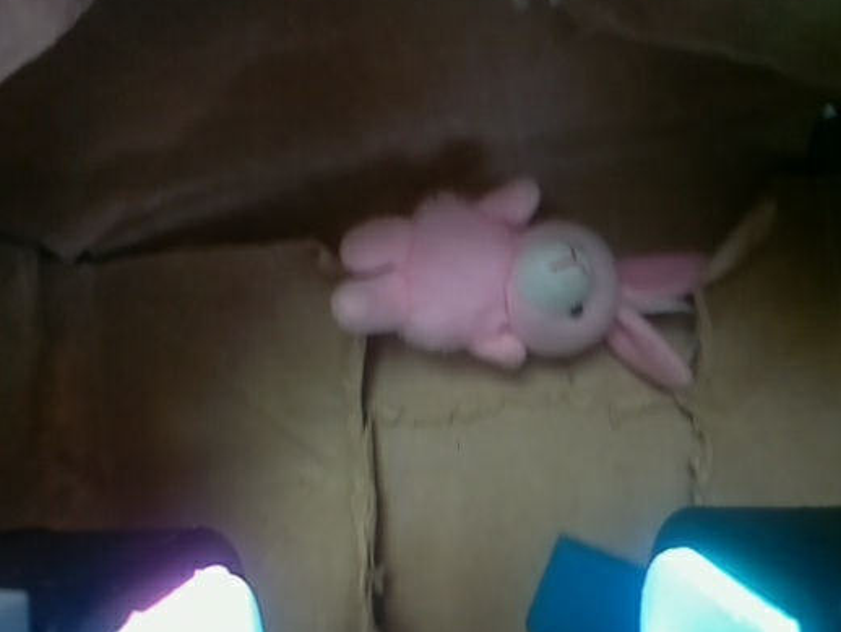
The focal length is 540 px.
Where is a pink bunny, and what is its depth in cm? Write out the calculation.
Pixel: (450, 277)
Edge pixels: (341, 249), (685, 297)
Apparent size = √((685 - 341)² + (297 - 249)²) = 347 px
Physical size ≈ 10.1 cm
Distance from the camera = focal length · physical size / apparent size = 540 · 10.1 / 347 = 15.7 cm
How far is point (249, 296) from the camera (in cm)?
17.6
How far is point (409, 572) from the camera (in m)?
0.168
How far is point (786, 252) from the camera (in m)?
0.156
